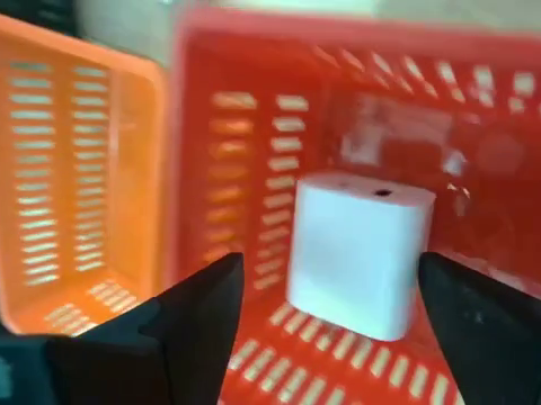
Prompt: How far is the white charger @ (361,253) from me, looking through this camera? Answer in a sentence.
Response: From where the picture was taken, the white charger @ (361,253) is about 10 cm away.

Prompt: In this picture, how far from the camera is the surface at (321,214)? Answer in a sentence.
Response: The distance between the lens and the surface at (321,214) is 10 cm.

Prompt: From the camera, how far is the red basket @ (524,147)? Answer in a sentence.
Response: The distance between the lens and the red basket @ (524,147) is 10 cm.

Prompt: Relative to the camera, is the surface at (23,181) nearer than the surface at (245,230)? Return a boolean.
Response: false

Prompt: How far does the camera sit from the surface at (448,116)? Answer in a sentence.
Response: Measured from the camera, the surface at (448,116) is 11 cm away.

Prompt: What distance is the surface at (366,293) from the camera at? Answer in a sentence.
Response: The distance from the camera to the surface at (366,293) comes out to 10 cm.

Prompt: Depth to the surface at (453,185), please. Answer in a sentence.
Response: The surface at (453,185) has a depth from the camera of 12 cm.

